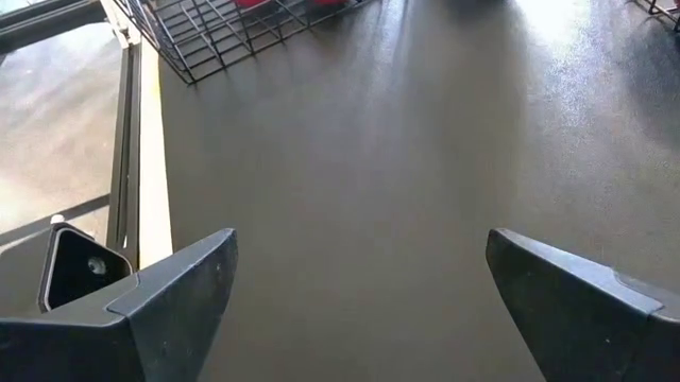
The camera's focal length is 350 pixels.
Point [495, 231] is at a depth of 0.105 m.
Measured from the camera, point [233, 335] is 0.161 m away.
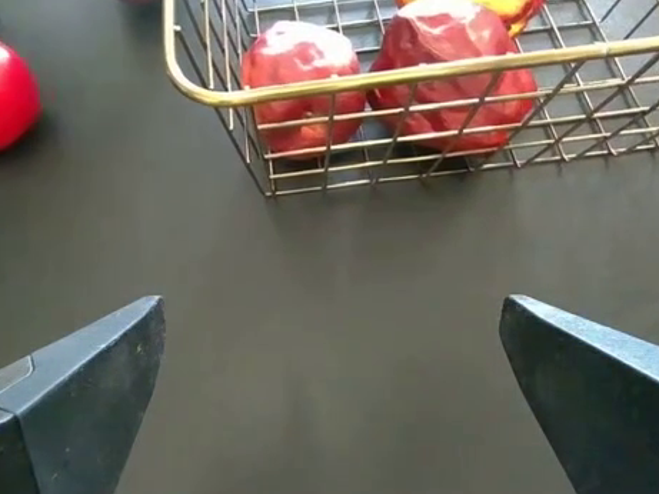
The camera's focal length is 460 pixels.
Point [348, 386] is at a depth of 0.232 m.
Measured from the camera, point [549, 82] is 0.313 m away.
